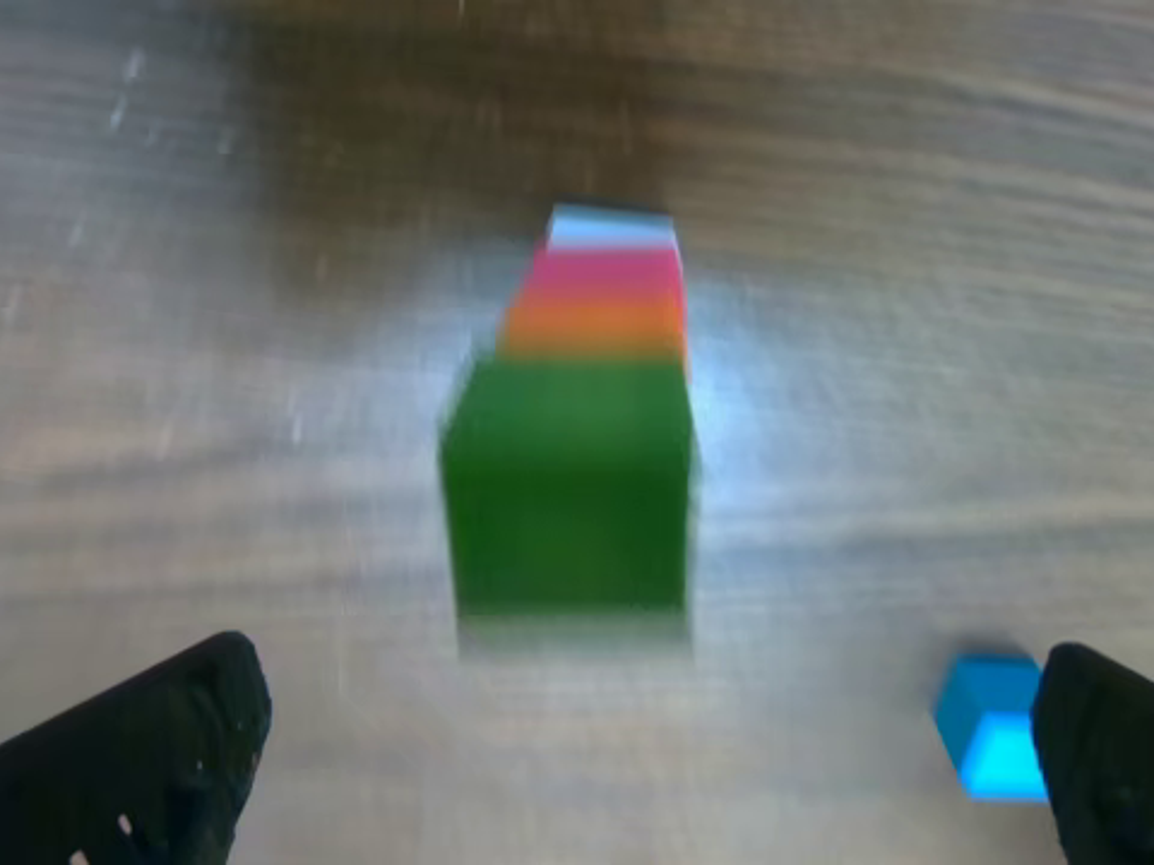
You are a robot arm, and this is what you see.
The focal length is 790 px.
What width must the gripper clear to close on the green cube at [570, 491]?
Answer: 2.5 cm.
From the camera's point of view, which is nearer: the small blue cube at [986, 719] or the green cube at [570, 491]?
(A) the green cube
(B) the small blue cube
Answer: A
